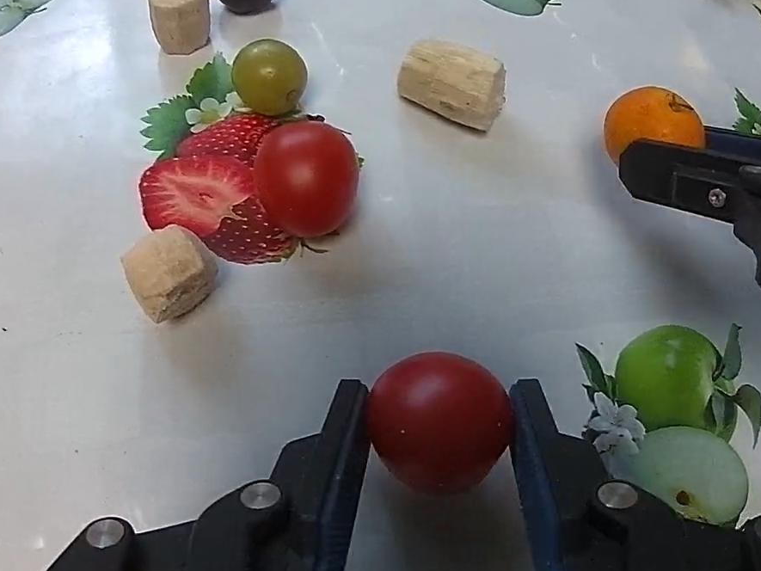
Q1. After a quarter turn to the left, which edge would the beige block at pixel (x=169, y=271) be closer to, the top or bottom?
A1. Bottom

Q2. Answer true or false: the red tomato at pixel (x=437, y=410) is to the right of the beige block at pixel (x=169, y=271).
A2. True

